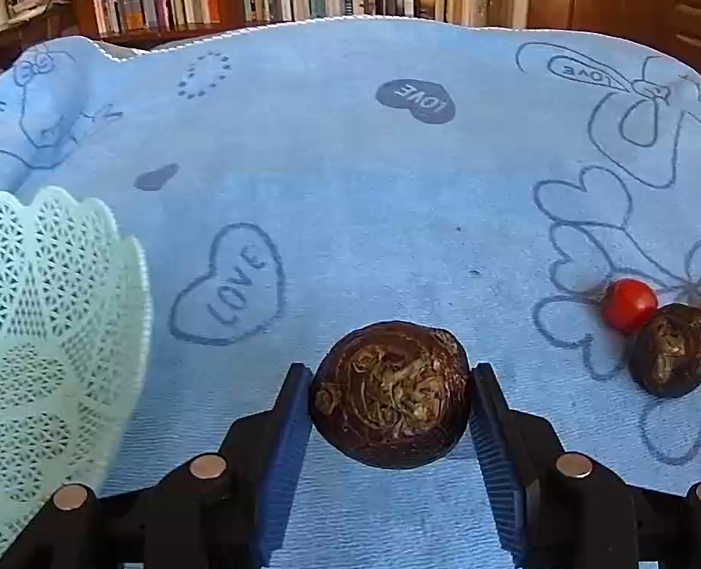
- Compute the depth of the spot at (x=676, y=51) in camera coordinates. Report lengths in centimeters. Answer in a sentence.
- The z-distance from the camera to the spot at (x=676, y=51) is 96.3 centimeters.
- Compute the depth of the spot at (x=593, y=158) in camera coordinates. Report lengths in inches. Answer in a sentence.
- Seen from the camera, the spot at (x=593, y=158) lies at a depth of 11.8 inches.
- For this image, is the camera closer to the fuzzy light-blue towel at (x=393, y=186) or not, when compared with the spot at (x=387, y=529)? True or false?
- False
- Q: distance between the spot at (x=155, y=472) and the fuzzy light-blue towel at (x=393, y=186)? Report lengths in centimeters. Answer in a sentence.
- The spot at (x=155, y=472) and the fuzzy light-blue towel at (x=393, y=186) sit about 20.6 centimeters from each other.
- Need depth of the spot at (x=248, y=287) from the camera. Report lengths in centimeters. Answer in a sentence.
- The distance from the camera to the spot at (x=248, y=287) is 23.3 centimeters.
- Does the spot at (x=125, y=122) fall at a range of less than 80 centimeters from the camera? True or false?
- True
